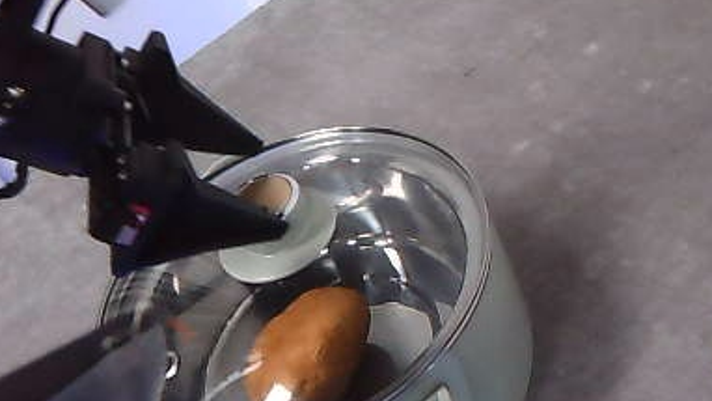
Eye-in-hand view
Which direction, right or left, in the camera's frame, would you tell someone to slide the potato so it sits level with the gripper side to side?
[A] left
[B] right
B
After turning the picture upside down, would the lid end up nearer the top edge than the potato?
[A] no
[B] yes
A
